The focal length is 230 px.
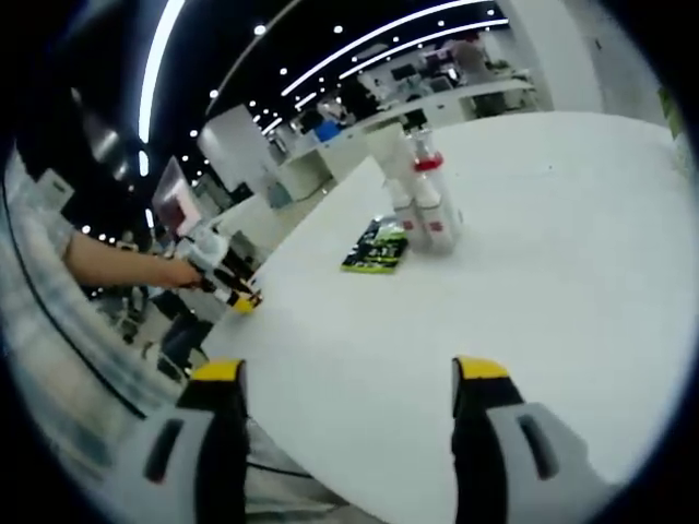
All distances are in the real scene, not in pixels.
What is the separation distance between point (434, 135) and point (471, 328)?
2.776 feet

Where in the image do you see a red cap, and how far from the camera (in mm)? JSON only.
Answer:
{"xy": [428, 163], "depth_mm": 260}

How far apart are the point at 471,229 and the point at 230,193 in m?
5.27

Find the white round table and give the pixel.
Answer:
[546, 284]

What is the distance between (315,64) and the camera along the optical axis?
3832 mm

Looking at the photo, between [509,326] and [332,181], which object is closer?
[509,326]

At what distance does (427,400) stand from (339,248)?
1.136ft

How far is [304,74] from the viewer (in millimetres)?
3997

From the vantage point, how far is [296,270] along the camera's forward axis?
49.5 centimetres

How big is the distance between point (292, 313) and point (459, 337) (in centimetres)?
27.7

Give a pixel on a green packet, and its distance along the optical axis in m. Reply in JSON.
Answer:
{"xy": [377, 247], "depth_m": 0.402}

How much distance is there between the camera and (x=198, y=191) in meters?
4.59

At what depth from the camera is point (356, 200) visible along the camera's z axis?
0.63 meters

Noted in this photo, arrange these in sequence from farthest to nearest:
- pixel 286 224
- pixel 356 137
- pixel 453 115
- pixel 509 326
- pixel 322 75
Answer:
pixel 322 75 > pixel 286 224 > pixel 356 137 > pixel 453 115 > pixel 509 326

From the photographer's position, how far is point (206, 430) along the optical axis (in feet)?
0.16

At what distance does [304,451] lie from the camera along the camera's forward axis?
0.599ft

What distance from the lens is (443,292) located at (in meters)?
0.26

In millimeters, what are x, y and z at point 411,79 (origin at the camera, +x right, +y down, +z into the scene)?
(1435, -4241, 3979)

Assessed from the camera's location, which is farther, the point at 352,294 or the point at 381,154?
the point at 352,294

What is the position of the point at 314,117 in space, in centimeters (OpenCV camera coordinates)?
(-58.5, -232.3, 317.7)
